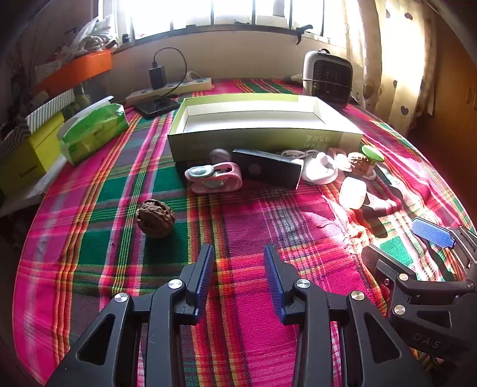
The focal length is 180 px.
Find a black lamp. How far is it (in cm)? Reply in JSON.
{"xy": [268, 169], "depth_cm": 16.4}
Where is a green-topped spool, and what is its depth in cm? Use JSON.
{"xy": [373, 157], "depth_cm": 16.5}
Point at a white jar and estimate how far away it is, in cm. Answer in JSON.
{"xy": [353, 192], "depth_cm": 13.9}
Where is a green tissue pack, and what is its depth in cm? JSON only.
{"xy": [95, 131], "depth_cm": 22.7}
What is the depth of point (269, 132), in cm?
18.2
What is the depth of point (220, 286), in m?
0.111
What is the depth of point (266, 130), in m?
0.179
